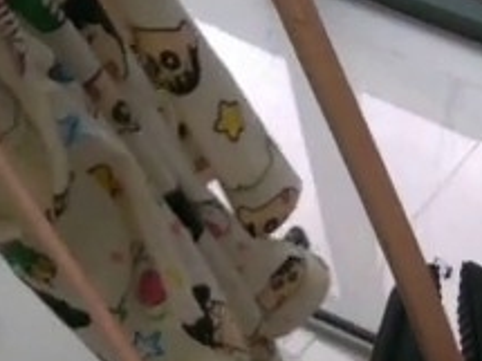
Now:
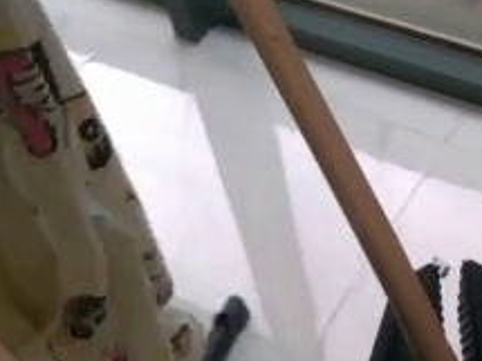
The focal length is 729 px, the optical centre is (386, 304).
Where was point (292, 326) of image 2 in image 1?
[349, 259]
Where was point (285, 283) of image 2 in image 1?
[347, 221]
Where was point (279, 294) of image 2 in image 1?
[340, 230]
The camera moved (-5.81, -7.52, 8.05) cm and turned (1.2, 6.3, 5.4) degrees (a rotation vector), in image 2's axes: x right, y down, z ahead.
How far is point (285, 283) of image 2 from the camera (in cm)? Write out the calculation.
Match in image 1: (347, 221)
Lens distortion: small
With the camera's turn undone = (347, 221) rotated by (-1.2, -6.3, -5.4) degrees = (259, 243)
Shift in y = 243 − 283 = -40 px
Pixels from centre = 243 − 304 = -61 px
Depth = (focal length × move down − pixels from centre × move ahead) / shift = (729 × (-7.52) − (-61) × 8.05) / (-40) = (-5482.08 − (-491.05)) / (-40) = -4991.03 / (-40) = 124.8 cm
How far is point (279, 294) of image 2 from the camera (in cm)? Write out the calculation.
Match in image 1: (340, 230)
Lens distortion: small
With the camera's turn undone = (340, 230) rotated by (-1.2, -6.3, -5.4) degrees = (253, 253)
Shift in y = 253 − 294 = -41 px
Pixels from centre = 253 − 304 = -51 px
Depth = (focal length × move down − pixels from centre × move ahead) / shift = (729 × (-7.52) − (-51) × 8.05) / (-41) = (-5482.08 − (-410.55)) / (-41) = -5071.53 / (-41) = 123.7 cm
